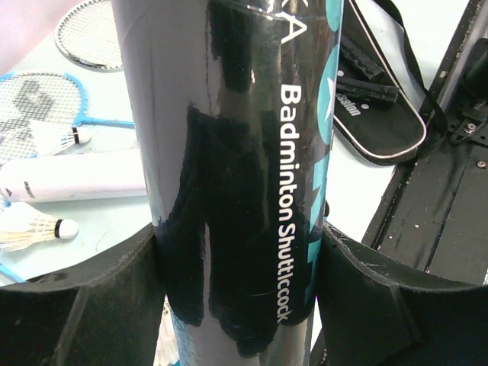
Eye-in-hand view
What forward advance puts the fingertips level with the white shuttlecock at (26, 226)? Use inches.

Looks like 4.9 inches.

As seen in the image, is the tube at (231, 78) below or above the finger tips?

The tube at (231, 78) appears above the finger tips in the image.

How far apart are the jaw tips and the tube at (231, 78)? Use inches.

I estimate 3.5 inches.

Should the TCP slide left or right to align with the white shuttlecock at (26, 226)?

Looks like left.

